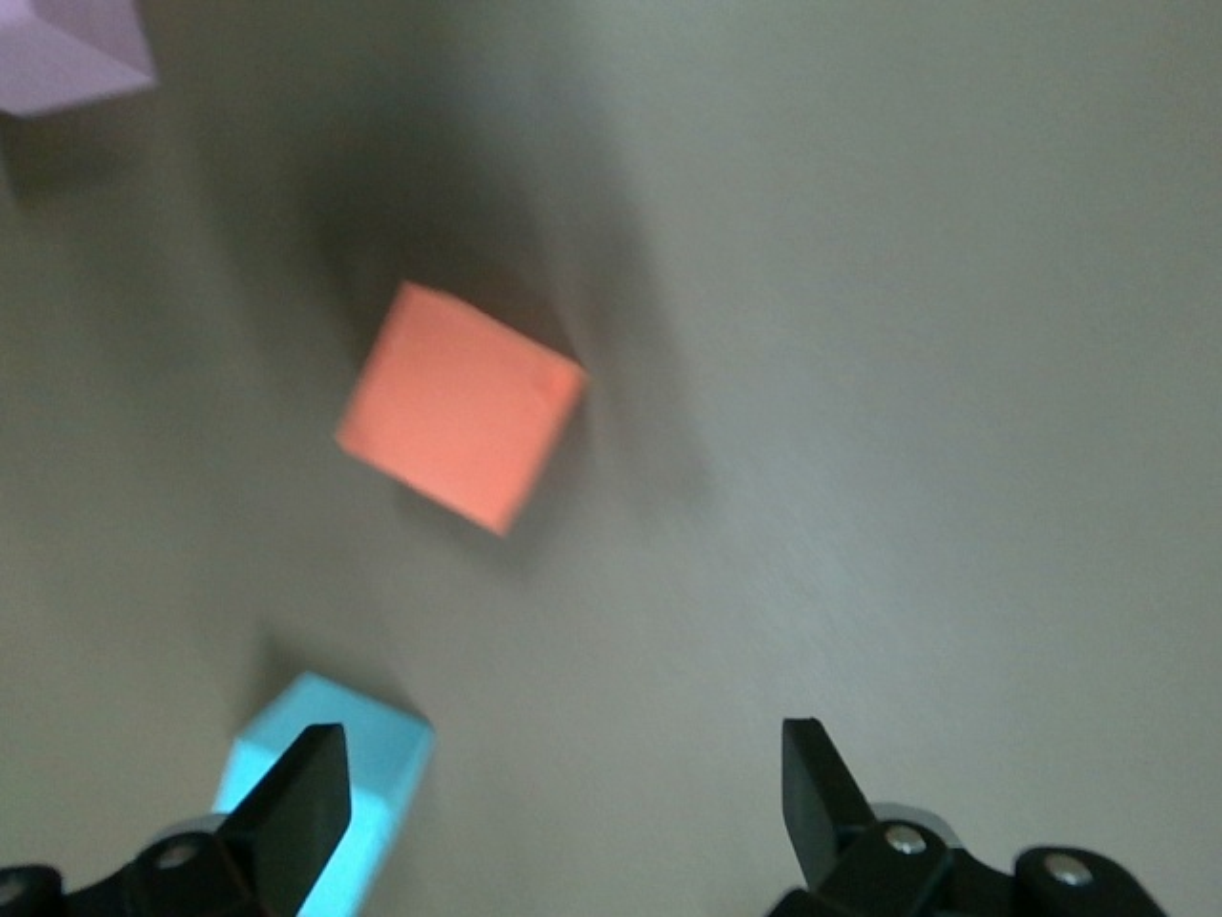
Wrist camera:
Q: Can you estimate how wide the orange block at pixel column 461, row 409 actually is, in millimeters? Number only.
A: 67
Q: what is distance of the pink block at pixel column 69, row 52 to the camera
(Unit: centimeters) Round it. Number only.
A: 25
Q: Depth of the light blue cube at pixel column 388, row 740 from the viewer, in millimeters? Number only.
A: 303
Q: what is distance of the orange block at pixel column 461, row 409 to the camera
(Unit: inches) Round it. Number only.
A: 10
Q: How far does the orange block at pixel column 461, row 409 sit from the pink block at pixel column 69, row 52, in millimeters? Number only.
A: 178
